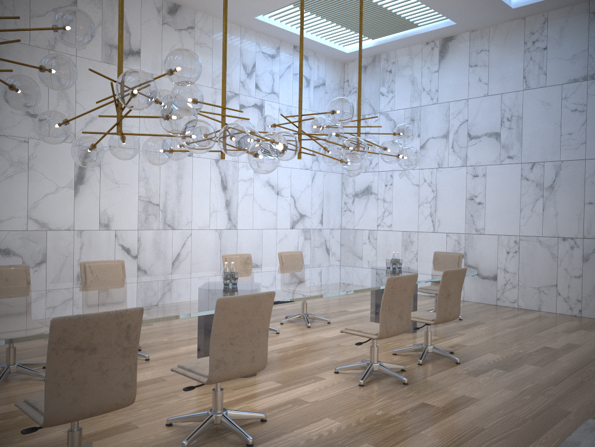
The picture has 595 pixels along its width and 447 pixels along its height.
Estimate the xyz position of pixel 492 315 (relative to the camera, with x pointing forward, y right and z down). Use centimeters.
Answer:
(817, 309, 146)

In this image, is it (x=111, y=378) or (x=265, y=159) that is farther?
(x=265, y=159)

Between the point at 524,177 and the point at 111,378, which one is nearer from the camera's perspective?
the point at 111,378

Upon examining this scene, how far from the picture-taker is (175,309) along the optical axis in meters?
3.64

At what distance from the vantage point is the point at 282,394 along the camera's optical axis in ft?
14.3

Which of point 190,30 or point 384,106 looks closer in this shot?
point 190,30

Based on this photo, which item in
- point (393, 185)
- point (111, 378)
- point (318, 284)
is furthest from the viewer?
point (393, 185)

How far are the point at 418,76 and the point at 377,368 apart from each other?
7119mm

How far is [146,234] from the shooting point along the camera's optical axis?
27.1ft

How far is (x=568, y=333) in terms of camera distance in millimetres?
6953

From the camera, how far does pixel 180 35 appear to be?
8.61 m

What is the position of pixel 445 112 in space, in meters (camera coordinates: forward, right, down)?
(9.89, 2.84, -2.12)

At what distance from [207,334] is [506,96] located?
23.0 feet

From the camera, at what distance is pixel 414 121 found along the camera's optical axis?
34.0ft

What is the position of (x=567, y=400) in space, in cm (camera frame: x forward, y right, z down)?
(437, 229, 149)

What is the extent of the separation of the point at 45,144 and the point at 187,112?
429cm

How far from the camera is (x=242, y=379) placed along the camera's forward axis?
15.6ft

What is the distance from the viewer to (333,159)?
6.08 metres

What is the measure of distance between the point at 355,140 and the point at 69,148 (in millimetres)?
4318

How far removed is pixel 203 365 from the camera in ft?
11.8

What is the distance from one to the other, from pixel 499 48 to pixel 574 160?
8.02 ft

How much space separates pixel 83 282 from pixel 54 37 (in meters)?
4.08

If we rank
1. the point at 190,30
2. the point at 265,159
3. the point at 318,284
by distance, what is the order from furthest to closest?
1. the point at 190,30
2. the point at 318,284
3. the point at 265,159
